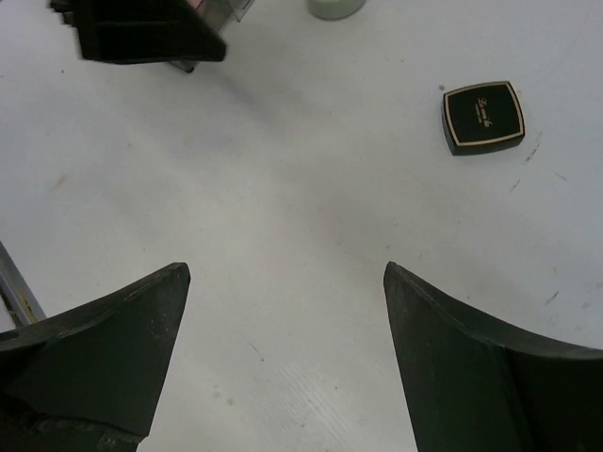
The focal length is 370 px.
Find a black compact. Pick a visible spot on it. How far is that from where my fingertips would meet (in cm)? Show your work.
Where the fingertips would meet: pixel (286, 272), depth ≈ 14.9 cm
Black compact: pixel (482, 117), depth ≈ 34.4 cm
Forward = object depth - fingertip depth = 34.4 - 14.9 = 19.5 cm
Right of the fingertips ≈ 17.7 cm
Down from the fingertips ≈ -12.4 cm
Total distance = √(forward² + right² + down²) = √(19.5² + 17.7² + (-12.4)²) = 29.1 cm
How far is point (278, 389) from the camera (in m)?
0.335
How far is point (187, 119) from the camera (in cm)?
45.4
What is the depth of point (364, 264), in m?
0.350
